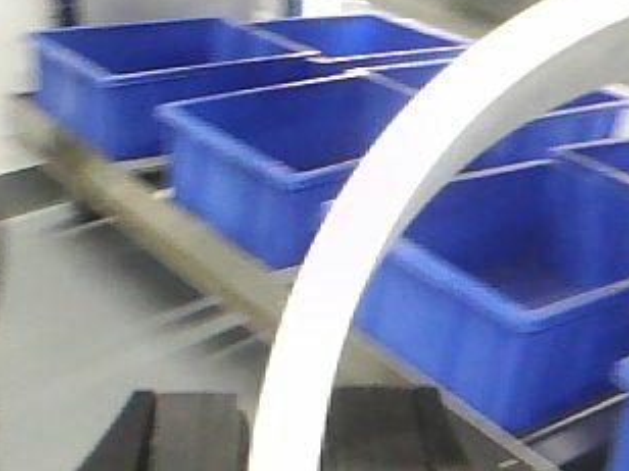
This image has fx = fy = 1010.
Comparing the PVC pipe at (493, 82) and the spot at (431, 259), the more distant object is the spot at (431, 259).
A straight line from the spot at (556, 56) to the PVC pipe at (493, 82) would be 0.01 metres long.
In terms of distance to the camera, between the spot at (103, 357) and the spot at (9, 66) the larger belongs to the spot at (9, 66).
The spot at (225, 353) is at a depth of 1.98 metres.
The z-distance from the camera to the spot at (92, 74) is 1.84 metres.
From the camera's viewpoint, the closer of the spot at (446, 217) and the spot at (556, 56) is the spot at (556, 56).
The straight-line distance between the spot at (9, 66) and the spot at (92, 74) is 0.57 metres.
